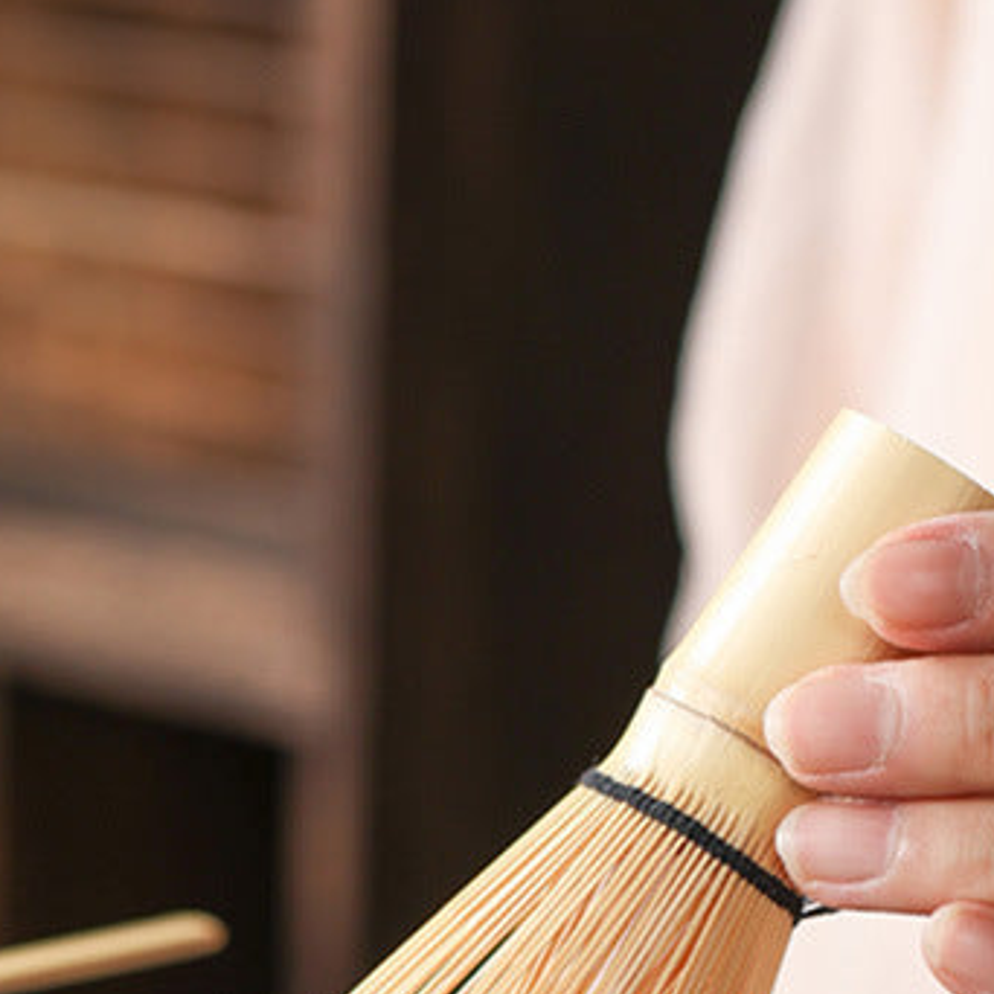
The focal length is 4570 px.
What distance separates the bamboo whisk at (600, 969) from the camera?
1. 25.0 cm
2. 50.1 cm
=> 2. 50.1 cm
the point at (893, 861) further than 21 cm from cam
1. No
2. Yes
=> 2. Yes
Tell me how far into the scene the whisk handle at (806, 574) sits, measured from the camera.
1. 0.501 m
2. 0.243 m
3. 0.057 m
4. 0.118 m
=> 1. 0.501 m
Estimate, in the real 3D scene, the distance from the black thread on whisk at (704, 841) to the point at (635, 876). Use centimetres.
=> 0.9 cm.
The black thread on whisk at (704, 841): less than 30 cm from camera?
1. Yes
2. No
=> 2. No
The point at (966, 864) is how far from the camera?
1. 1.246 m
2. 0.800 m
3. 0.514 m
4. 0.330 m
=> 3. 0.514 m
